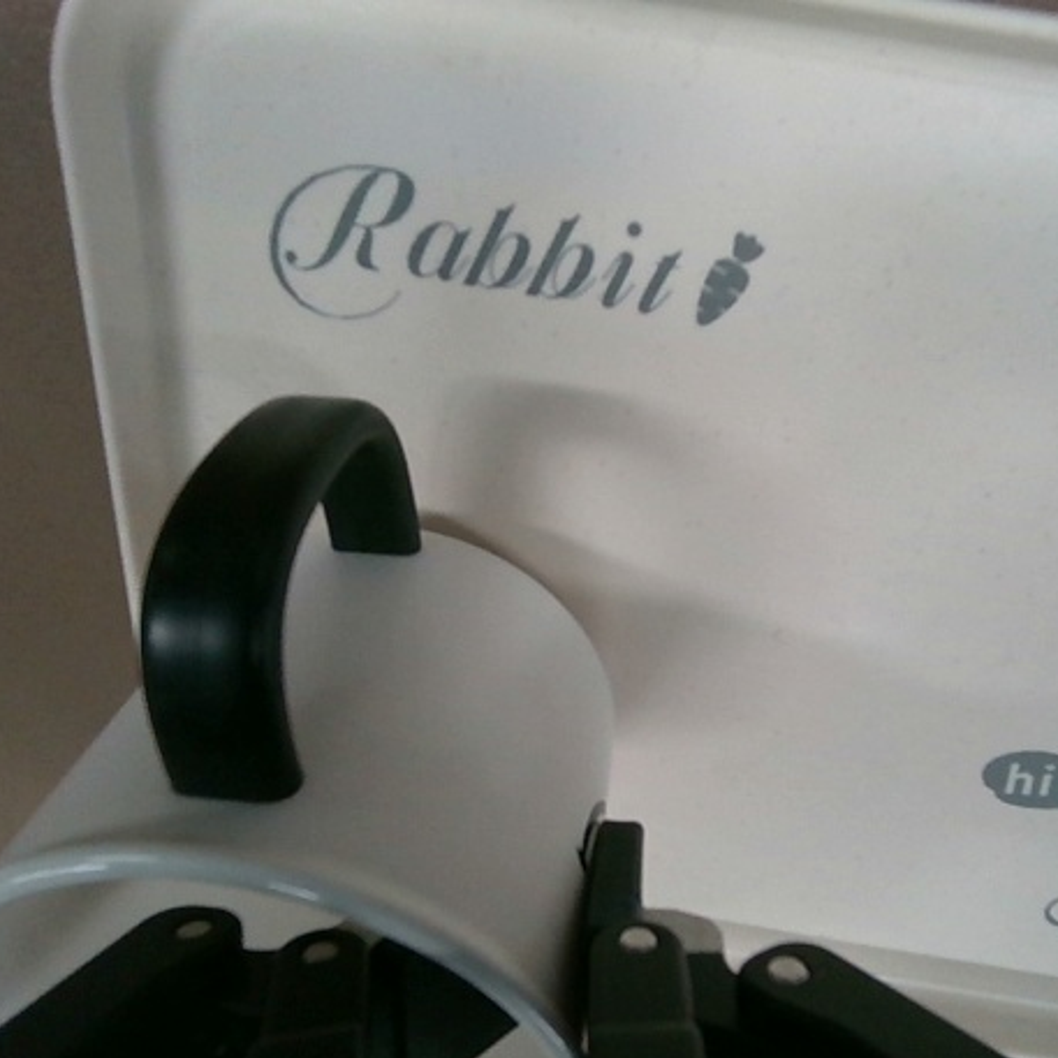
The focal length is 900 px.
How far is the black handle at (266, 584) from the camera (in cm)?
11.5
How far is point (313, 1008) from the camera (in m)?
0.103
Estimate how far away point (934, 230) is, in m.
0.148
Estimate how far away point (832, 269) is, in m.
0.153
